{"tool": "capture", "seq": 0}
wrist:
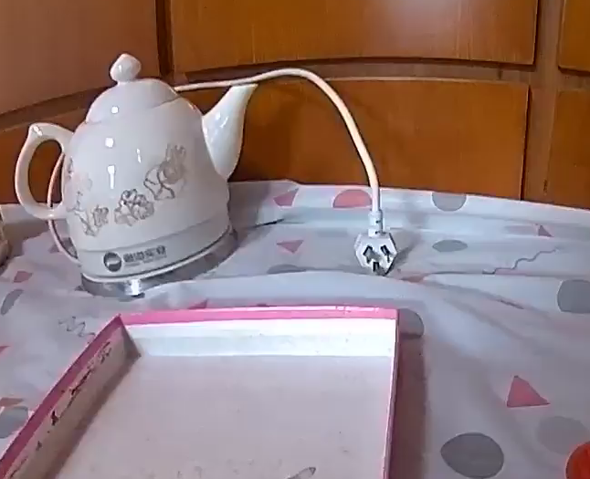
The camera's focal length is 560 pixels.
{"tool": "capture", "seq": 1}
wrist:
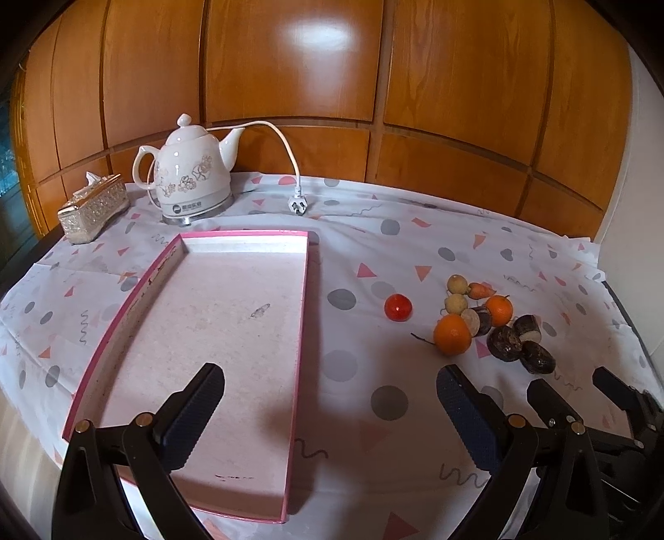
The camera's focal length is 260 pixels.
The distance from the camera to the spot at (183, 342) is 8.1 inches.
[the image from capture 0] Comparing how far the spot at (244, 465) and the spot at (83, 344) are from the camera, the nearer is the spot at (244, 465).
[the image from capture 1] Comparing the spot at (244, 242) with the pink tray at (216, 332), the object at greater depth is the spot at (244, 242).
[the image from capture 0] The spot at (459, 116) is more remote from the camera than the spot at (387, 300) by 6.0 inches.
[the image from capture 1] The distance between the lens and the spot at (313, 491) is 5.0 inches.
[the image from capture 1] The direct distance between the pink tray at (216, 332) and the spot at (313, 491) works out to 6.3 inches.
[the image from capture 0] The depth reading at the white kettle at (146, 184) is 17.4 inches.
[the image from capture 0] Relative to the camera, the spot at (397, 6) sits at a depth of 19.5 inches.
